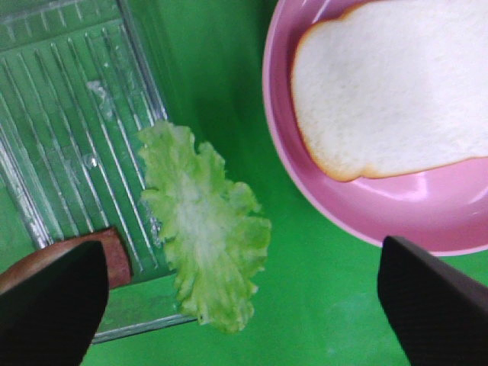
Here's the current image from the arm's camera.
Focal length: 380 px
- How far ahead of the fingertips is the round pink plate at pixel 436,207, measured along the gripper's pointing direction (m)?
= 0.12
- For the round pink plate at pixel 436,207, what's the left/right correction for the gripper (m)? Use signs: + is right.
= +0.13
